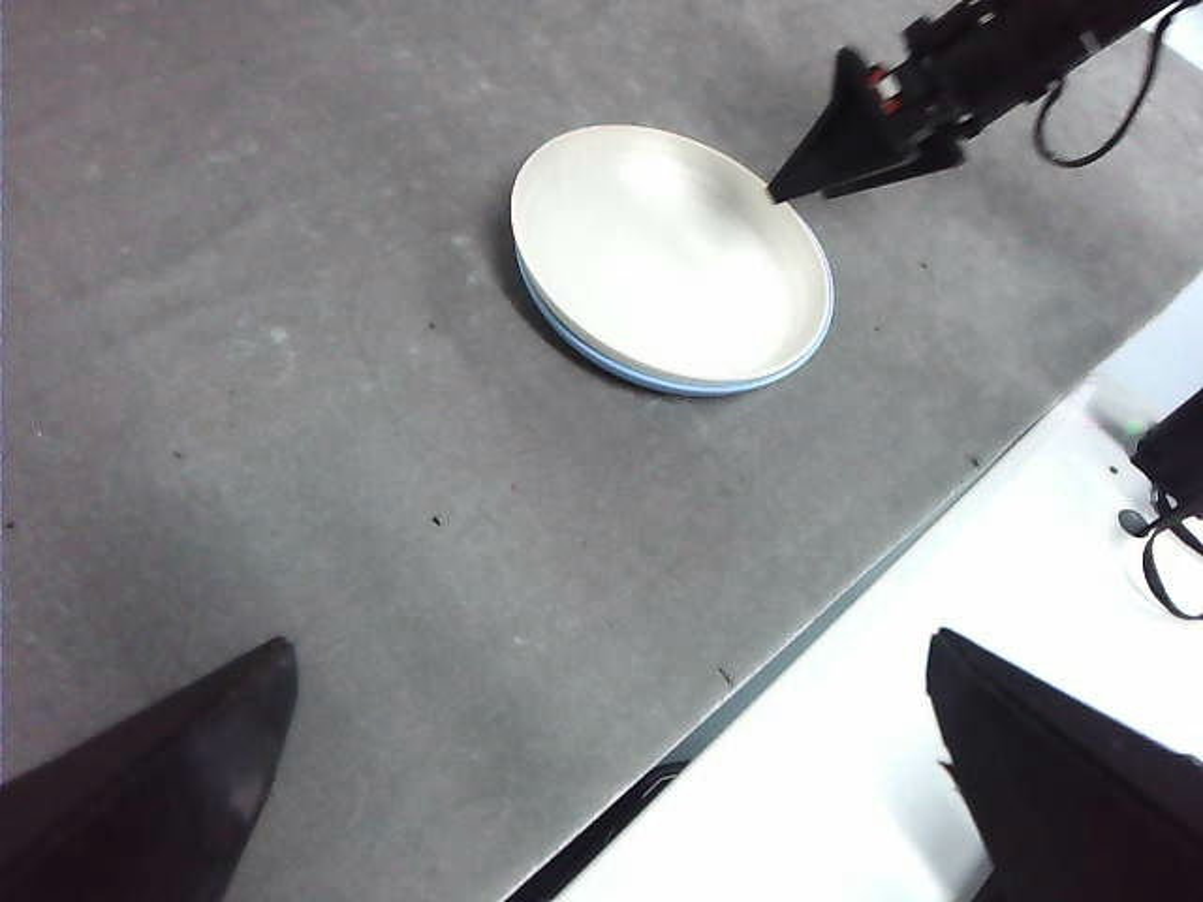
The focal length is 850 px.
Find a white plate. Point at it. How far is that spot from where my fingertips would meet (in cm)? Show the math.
Where the fingertips would meet: pixel (622, 656), depth ≈ 12.3 cm
White plate: pixel (658, 248), depth ≈ 53.7 cm
Ahead = object depth − fingertip depth = 53.7 − 12.3 = 41.4 cm
Right of the fingertips ≈ 2.6 cm
Down from the fingertips ≈ -15.7 cm
Total distance = √(ahead² + right² + down²) = √(41.4² + 2.6² + (-15.7)²) = 44.4 cm
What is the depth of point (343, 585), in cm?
39.1
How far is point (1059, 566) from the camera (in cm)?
48.2
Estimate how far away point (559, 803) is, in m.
0.363
